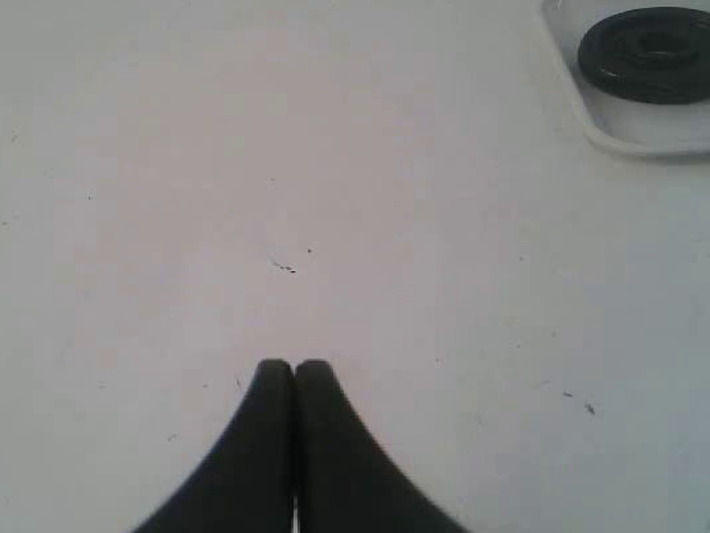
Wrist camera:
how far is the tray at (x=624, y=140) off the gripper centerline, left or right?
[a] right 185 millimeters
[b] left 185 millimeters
a
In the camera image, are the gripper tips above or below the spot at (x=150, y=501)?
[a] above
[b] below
a
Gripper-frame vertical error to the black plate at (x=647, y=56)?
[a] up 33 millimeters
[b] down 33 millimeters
a
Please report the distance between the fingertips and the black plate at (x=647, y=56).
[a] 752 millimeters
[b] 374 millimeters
b
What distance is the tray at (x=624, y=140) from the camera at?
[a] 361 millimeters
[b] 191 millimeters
a
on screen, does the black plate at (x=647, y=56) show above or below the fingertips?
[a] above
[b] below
a
